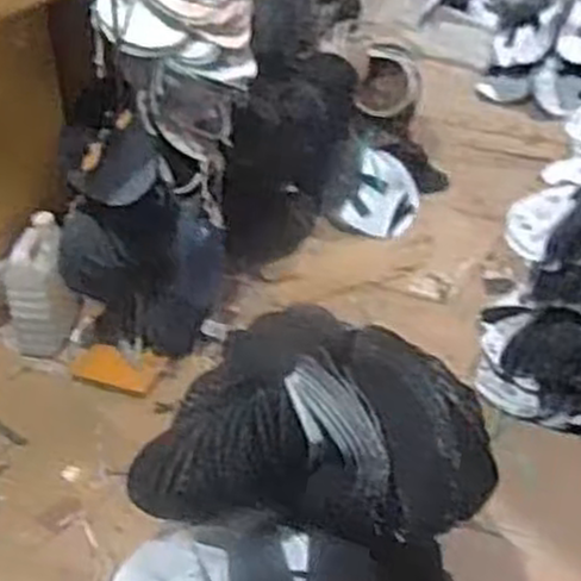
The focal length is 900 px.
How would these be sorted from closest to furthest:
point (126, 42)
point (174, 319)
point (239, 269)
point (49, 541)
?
point (49, 541) → point (126, 42) → point (174, 319) → point (239, 269)

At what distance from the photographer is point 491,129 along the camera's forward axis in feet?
9.201

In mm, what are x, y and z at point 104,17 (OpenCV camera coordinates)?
(-326, -470, 1604)

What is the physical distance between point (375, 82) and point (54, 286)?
0.982m

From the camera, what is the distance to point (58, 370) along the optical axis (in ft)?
5.979

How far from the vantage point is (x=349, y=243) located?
2.174 m

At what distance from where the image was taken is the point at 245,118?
7.117 feet

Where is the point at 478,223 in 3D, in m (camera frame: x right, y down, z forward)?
(0.430, -0.150, 2.189)

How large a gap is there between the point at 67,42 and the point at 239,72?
0.347 metres

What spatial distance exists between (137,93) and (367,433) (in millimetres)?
774

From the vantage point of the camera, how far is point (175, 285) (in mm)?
1766

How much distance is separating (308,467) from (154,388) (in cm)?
60.9

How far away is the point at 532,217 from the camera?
173.4 centimetres

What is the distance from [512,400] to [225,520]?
0.785 meters

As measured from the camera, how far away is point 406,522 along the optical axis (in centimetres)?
120.3

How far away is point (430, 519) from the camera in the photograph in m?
1.213

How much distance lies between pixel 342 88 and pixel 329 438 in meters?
1.266

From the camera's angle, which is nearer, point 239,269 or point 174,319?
point 174,319

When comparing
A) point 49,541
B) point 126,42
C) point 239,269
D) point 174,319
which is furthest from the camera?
point 239,269

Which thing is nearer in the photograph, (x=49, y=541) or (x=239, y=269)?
(x=49, y=541)

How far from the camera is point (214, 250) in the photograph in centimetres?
183.2

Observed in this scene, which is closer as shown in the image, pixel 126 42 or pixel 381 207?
pixel 126 42

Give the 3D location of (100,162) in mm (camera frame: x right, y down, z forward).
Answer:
(-347, -231, 1651)
